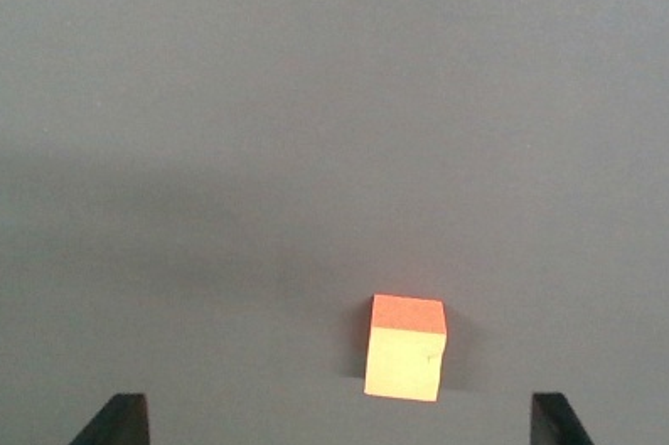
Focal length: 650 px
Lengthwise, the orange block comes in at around 8.4 centimetres.
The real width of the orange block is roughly 5.8 centimetres.
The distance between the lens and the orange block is 52.1 centimetres.
